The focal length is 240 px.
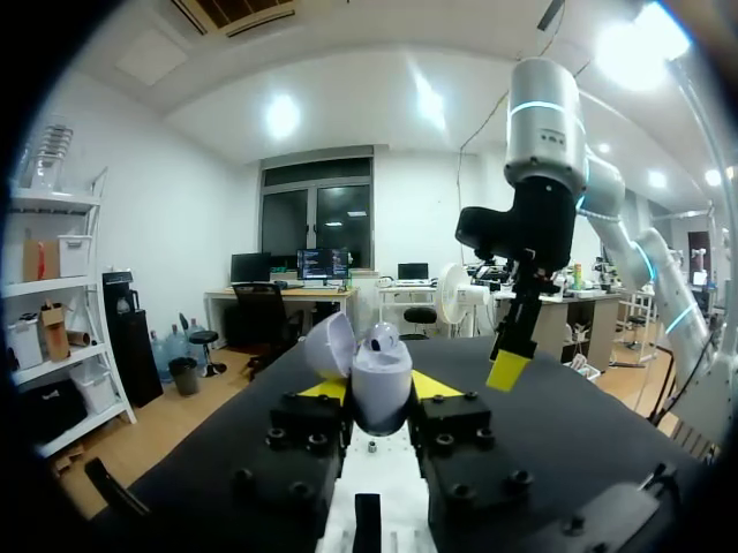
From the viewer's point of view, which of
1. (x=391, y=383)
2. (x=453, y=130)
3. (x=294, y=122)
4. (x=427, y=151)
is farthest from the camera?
(x=427, y=151)

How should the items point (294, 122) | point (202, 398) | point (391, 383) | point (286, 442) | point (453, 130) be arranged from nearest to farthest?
1. point (286, 442)
2. point (391, 383)
3. point (202, 398)
4. point (294, 122)
5. point (453, 130)

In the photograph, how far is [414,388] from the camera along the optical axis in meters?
0.098

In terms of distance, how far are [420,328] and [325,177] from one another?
2298mm

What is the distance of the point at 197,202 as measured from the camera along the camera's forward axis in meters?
2.041

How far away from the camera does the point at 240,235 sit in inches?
113.88

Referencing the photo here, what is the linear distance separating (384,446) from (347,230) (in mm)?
2979

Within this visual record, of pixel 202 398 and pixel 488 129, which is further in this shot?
pixel 488 129

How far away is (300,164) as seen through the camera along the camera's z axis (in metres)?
3.031

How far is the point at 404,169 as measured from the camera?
9.460 feet

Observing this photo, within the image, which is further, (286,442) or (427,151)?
(427,151)

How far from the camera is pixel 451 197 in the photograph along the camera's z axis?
2.868 m

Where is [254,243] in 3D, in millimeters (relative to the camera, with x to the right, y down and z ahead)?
(-1806, -547, 3136)

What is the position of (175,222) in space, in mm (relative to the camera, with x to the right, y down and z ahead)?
(-2047, -590, 1741)

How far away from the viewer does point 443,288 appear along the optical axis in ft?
4.029

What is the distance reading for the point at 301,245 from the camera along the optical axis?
3.128m

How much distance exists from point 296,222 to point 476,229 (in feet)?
10.620

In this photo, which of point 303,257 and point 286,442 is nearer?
point 286,442

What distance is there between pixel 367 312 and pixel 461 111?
248.8 cm

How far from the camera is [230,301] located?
2594mm

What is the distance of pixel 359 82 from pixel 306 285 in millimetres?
2135

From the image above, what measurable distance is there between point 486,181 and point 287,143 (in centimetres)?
257.5

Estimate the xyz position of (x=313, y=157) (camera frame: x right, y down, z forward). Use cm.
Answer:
(-90.8, -169.3, 290.7)
